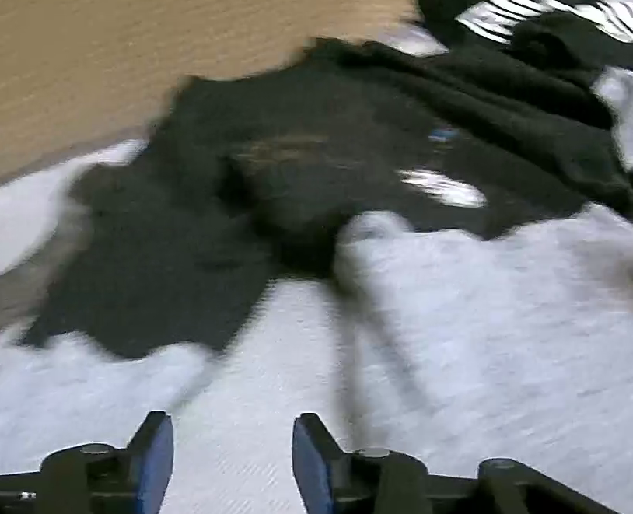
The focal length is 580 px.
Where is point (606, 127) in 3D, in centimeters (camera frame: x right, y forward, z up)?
(27.0, 47.5, 11.9)

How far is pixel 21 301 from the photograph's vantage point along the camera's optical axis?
0.372 metres

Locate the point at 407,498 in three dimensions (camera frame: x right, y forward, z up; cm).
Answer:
(1.6, 8.8, -3.9)

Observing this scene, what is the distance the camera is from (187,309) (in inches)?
14.76

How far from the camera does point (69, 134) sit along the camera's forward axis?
59.9 cm

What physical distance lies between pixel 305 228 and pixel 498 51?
34.9 cm

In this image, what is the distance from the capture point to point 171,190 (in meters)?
0.443

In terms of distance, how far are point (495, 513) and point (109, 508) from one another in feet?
0.223

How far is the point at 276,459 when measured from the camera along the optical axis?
0.288 metres

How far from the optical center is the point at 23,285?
1.240 feet

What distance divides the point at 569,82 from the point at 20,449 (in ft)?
1.797

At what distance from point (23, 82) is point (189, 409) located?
432 mm

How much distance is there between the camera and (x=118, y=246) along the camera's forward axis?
1.341ft

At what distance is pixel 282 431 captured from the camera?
0.301 m

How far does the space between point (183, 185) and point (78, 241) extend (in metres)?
0.094

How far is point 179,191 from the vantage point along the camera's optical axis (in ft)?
1.446

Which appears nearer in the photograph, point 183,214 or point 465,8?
point 183,214

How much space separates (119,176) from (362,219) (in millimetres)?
218

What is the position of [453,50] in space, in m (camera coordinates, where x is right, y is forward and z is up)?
(0.155, 0.592, 0.223)
